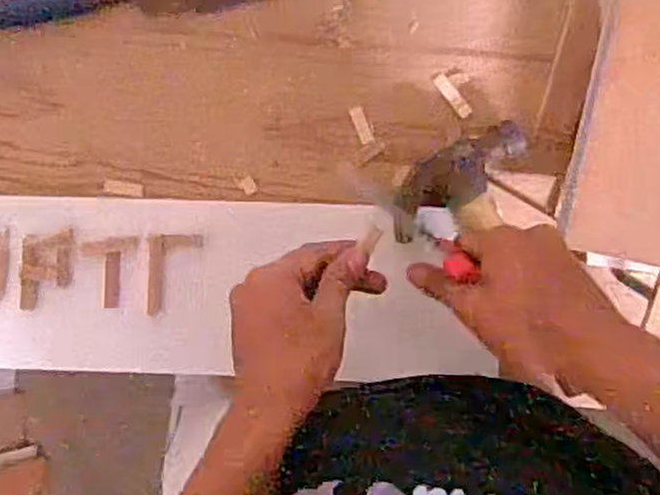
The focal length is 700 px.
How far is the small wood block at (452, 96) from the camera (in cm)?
59.0
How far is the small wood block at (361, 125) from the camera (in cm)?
60.0
